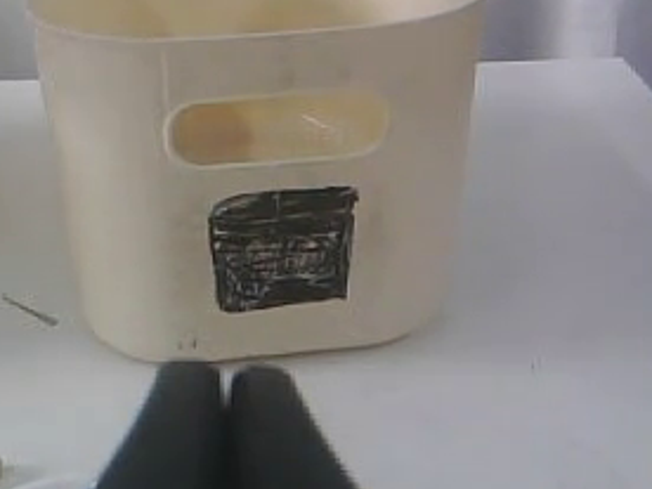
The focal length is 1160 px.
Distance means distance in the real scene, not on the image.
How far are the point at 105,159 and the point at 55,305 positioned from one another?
0.404 ft

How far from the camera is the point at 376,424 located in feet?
1.432

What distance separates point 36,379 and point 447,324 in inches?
6.63

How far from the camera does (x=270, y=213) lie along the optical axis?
1.381 ft

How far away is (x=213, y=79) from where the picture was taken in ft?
1.260

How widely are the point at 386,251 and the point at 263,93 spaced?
88 mm

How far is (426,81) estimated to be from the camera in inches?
15.84

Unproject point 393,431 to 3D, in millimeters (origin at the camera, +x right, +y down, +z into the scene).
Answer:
(24, 67, 434)

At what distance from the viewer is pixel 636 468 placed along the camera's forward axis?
1.367 ft

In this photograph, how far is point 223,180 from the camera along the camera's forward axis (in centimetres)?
40.8

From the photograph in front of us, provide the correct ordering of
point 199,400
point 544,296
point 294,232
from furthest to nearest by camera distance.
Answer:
point 544,296
point 294,232
point 199,400

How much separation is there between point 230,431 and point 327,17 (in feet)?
1.766

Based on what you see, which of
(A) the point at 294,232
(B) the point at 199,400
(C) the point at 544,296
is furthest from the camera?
(C) the point at 544,296

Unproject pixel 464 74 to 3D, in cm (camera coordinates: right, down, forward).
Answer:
(4.9, -6.0, 41.2)

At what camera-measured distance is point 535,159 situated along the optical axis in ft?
2.057

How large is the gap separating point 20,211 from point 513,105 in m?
0.293

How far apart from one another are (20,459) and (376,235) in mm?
153

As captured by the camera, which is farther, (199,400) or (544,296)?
(544,296)

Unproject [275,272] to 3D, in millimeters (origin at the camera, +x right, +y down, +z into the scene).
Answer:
(-19, 11, 439)

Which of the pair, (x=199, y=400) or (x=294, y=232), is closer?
(x=199, y=400)

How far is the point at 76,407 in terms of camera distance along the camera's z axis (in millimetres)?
445

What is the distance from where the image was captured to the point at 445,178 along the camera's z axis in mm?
436
